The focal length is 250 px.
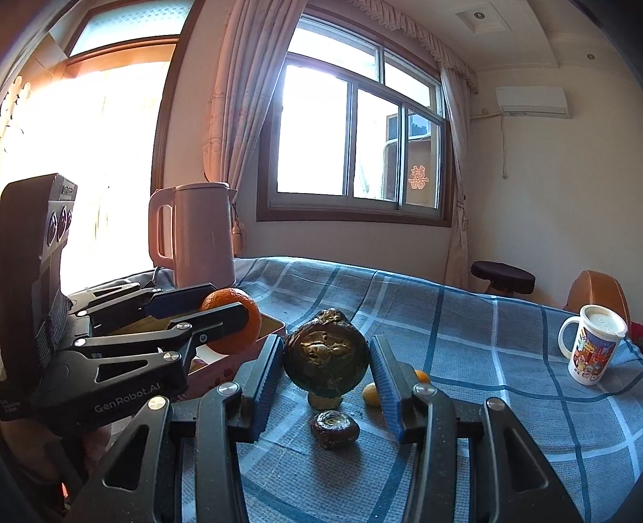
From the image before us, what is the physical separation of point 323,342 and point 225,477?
7.7cm

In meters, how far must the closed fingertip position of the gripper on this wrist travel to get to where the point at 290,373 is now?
0.026

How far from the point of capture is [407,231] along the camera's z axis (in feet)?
6.064

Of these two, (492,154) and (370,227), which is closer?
(370,227)

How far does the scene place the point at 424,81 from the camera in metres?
1.714

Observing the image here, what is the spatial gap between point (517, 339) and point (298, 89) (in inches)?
62.27

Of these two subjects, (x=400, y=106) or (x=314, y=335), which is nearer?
(x=314, y=335)

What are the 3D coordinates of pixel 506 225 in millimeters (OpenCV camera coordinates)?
(1755, -502, 1867)

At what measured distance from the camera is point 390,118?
160.0cm

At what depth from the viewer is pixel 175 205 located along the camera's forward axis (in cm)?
41.4

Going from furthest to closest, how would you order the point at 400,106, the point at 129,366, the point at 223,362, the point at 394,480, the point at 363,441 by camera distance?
the point at 400,106 > the point at 223,362 > the point at 363,441 > the point at 394,480 > the point at 129,366

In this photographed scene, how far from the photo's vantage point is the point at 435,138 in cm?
191.6

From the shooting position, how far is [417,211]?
1.946 m

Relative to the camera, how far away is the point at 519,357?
271 millimetres

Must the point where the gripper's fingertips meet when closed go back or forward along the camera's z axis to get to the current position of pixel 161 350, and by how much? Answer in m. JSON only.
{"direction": "back", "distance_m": 0.033}

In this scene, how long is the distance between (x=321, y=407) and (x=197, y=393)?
11.5 centimetres

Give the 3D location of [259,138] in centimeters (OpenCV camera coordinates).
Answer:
(-33.2, -70.6, 109.1)

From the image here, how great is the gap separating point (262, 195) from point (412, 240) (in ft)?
4.155

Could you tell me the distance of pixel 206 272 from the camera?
0.455m

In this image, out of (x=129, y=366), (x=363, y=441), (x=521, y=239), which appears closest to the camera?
(x=129, y=366)

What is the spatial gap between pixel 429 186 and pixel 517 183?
932 millimetres

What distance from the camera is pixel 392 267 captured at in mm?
1852

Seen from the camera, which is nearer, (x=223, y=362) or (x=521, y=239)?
(x=223, y=362)

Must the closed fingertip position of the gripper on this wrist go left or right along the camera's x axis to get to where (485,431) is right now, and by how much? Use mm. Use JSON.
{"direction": "right", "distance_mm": 49}

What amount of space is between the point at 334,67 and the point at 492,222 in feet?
6.468

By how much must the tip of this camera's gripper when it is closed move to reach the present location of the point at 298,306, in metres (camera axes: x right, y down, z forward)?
(-0.047, 0.015, 0.303)

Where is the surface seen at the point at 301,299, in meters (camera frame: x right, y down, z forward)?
(-0.042, 0.040, 0.451)
